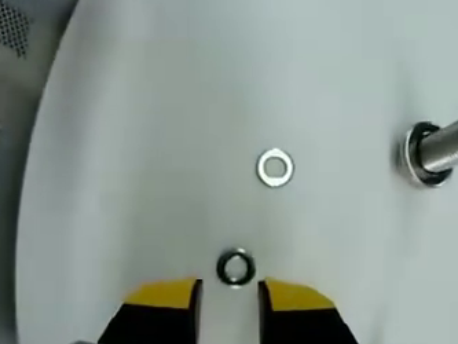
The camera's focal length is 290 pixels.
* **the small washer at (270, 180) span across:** 1.9 cm
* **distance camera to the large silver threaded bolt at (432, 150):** 11.2 cm
